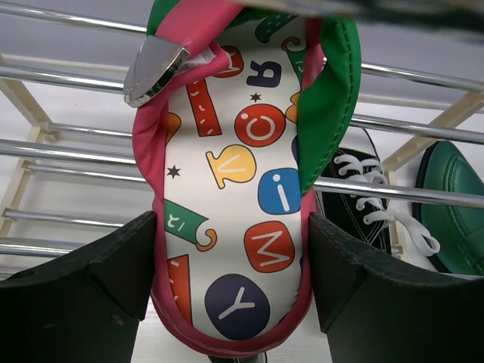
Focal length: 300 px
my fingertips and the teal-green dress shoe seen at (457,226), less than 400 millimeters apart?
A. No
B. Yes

B.

